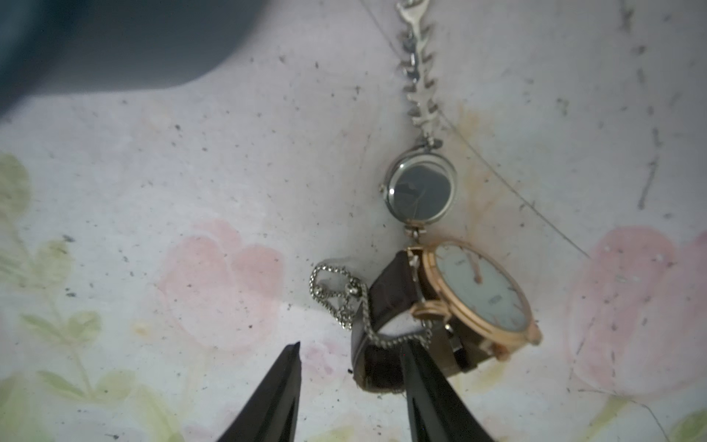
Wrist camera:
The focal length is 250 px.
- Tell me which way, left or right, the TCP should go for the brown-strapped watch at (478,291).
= right
